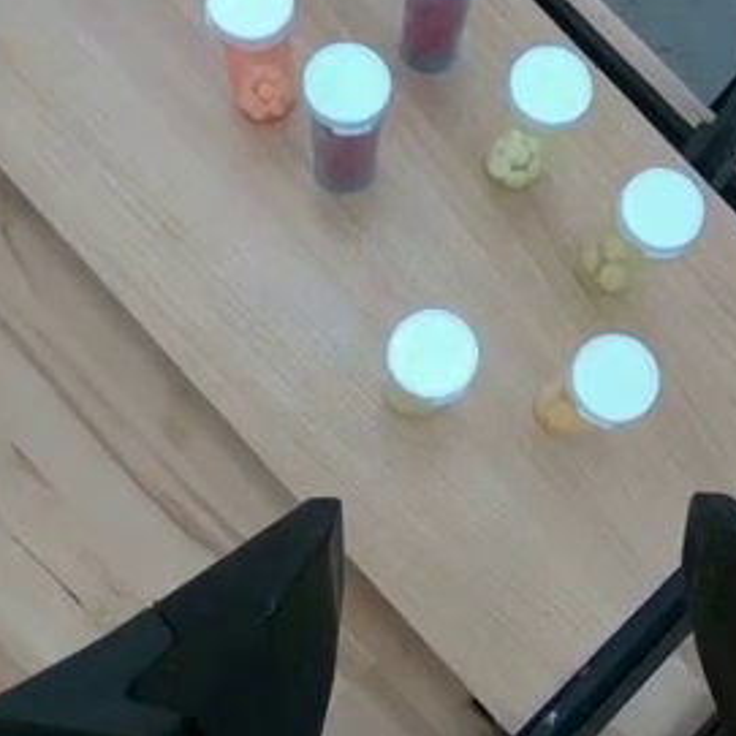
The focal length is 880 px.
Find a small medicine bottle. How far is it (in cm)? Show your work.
Pixel: (251, 1)
Edges: (221, 40), (289, 40)
Span in the image = 289 - 221 = 68 px
True span ~ 2.0 cm
Depth = focal length * true span / span in the image = 880 * 2.0 / 68 = 25.9 cm
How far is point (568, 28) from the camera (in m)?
0.38
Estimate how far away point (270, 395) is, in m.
0.31
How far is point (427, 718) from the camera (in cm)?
34.2
